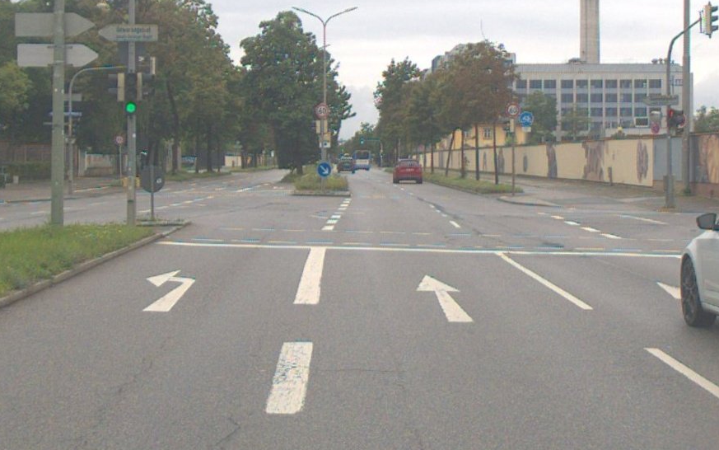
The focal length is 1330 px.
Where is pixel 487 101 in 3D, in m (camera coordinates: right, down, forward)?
(6.12, -5.66, 63.94)

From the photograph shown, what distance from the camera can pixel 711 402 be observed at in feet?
29.0

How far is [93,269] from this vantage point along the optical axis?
1786cm

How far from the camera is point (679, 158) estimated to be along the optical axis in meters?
53.0

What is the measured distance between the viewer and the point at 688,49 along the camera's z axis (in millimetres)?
50618

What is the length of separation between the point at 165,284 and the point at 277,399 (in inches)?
309

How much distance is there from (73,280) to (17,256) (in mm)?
853

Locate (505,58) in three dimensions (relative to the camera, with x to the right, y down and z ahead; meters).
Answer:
(6.95, -7.62, 63.60)

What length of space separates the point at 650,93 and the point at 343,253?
2572 cm

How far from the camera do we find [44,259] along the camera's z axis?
1578 cm

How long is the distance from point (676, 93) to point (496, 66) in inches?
687

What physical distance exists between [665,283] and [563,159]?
63483mm

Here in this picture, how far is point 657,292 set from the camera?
52.9 feet

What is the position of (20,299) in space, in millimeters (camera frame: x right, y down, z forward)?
(-3470, 729, 13567)

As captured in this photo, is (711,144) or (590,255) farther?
(711,144)

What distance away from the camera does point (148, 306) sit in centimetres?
1360

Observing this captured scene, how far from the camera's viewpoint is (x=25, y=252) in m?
16.4

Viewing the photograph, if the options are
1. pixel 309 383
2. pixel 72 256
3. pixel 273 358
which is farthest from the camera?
pixel 72 256

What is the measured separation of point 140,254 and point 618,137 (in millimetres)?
46392

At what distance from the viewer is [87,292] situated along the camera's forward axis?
14.9 metres

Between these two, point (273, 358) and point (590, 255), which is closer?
point (273, 358)

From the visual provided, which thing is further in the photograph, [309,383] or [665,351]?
[665,351]

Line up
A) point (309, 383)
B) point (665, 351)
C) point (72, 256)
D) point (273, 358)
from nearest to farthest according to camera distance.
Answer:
point (309, 383) → point (273, 358) → point (665, 351) → point (72, 256)
